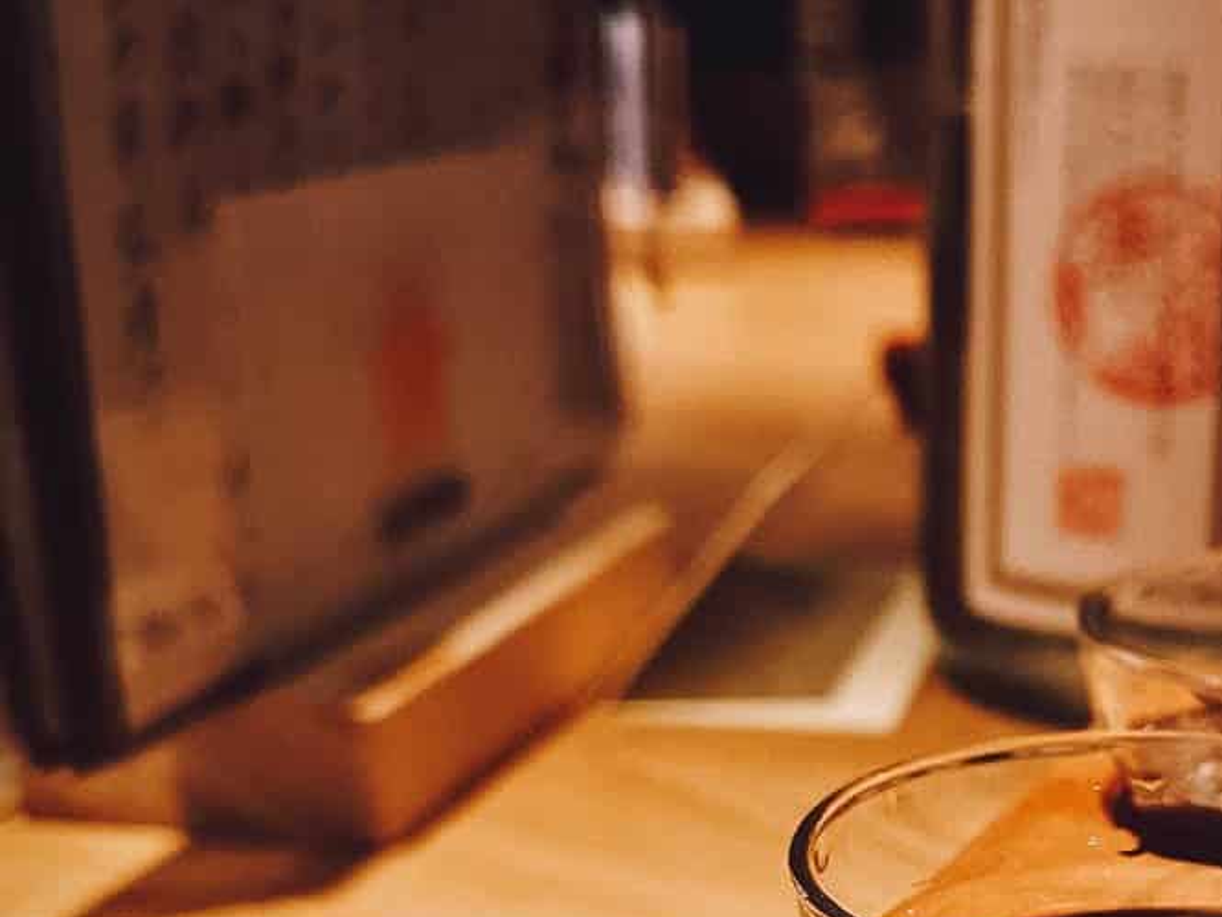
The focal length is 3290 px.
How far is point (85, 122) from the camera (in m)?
0.33
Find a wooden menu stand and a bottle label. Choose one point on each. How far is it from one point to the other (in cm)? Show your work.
Wooden menu stand: at (407, 699), depth ≈ 38.0 cm
Bottle label: at (1195, 182), depth ≈ 37.4 cm
Gap across the image ≈ 10.8 cm
Depth gap = 38.0 − 37.4 = 0.6 cm
Total distance = √(gap across the image² + depth gap²) = √(10.8² + 0.6²) = 10.8 cm
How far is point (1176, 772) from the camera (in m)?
0.28
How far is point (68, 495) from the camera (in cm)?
33.2
